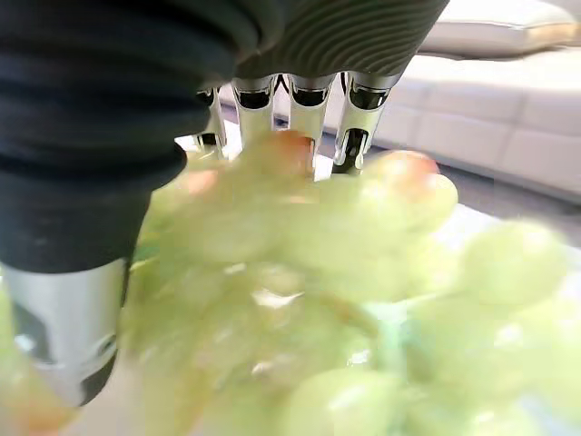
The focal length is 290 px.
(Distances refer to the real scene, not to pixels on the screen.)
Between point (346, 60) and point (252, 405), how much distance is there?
0.342 ft

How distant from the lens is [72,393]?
76mm

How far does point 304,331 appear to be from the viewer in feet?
0.320

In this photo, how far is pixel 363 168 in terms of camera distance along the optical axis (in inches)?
5.46

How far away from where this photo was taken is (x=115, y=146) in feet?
0.160

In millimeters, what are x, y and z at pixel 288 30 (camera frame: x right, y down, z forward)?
(2, -47, 67)

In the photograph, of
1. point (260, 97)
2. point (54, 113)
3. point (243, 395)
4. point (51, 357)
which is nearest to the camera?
point (54, 113)

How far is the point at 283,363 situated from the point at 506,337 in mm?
75

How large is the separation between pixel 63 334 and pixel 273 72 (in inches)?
3.42

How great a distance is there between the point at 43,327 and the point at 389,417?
0.304 feet

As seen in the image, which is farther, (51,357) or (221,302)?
(221,302)

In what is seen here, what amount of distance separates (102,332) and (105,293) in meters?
0.012

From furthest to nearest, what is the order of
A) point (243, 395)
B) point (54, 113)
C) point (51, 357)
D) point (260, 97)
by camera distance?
1. point (260, 97)
2. point (243, 395)
3. point (51, 357)
4. point (54, 113)

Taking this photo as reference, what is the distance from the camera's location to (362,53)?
7.8cm

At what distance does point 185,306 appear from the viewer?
106 mm

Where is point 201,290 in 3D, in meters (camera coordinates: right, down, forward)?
(-0.029, 0.022, 0.108)

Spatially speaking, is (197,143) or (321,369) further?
(197,143)

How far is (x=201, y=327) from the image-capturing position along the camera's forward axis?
10.0 cm

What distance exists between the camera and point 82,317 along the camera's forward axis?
0.066 m

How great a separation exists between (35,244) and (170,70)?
40mm

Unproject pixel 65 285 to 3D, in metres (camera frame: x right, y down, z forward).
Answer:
(-0.044, 0.011, 0.060)

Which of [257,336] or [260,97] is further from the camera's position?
[260,97]

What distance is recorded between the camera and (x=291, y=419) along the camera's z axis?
0.272 feet
